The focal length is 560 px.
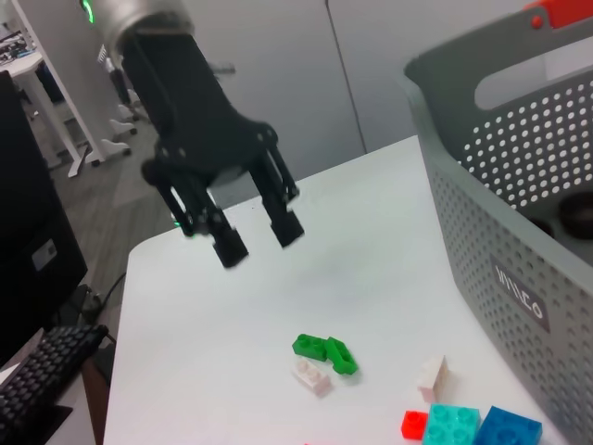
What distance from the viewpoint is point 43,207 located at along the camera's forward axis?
2.841ft

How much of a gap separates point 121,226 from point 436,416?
2.299 m

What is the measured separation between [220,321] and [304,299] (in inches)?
3.31

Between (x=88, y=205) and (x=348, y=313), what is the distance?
2.593 m

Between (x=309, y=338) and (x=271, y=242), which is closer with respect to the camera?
(x=309, y=338)

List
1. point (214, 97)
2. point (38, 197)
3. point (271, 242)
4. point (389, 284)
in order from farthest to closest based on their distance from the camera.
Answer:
point (38, 197) → point (271, 242) → point (389, 284) → point (214, 97)

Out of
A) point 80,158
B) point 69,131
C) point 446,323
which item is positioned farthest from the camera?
point 69,131

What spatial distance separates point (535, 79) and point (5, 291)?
788 millimetres

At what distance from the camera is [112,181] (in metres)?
2.996

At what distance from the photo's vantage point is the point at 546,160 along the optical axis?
1.553 feet

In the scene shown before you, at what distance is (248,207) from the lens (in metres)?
0.727

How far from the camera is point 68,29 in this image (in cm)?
355.7

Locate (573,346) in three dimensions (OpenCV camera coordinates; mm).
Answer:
(130, 58, 272)

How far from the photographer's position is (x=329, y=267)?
559 millimetres

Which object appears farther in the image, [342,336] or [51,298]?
[51,298]

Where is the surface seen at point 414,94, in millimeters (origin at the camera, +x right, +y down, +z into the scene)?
(70, -82, 352)

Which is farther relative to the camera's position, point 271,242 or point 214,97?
point 271,242

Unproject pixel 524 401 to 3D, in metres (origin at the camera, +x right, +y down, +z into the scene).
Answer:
(0.145, 0.115, 0.369)

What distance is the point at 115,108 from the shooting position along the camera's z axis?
3774 millimetres

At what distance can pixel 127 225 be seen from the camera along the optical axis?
8.119 feet

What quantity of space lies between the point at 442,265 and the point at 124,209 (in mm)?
2334

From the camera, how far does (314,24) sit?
833 millimetres

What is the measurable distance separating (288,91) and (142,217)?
1.767m
